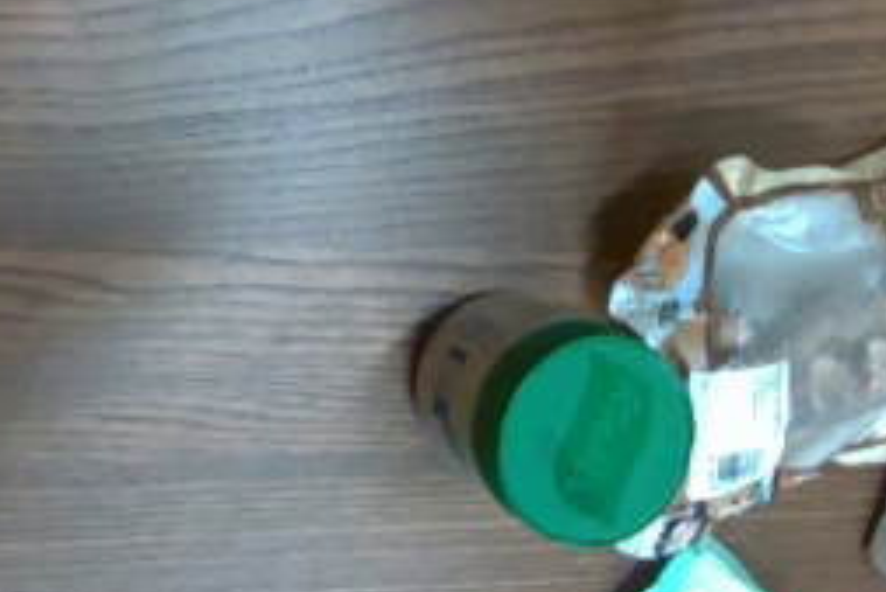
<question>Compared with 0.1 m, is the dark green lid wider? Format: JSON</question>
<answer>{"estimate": false}</answer>
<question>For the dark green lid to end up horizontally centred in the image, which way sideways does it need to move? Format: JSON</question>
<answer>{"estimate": "left"}</answer>
